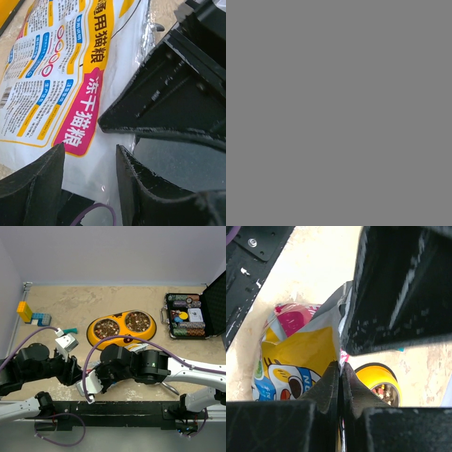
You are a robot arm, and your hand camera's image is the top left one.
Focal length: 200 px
[request] Give me the range from the camera to the pet food bag near column 58, row 84. I need it in cm.
[reply] 21.6
[request] left shift needed to align gripper with the pet food bag near column 58, row 84? Answer yes or no.
[reply] Yes
